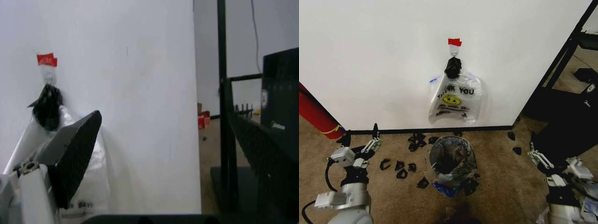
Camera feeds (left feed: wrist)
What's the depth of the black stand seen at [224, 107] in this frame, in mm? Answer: ~835mm
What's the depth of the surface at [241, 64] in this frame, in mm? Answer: ~2290mm
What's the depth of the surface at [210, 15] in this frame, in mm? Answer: ~2321mm
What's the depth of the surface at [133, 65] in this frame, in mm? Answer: ~523mm
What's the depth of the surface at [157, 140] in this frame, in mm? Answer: ~558mm
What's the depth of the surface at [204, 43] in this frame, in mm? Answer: ~2354mm
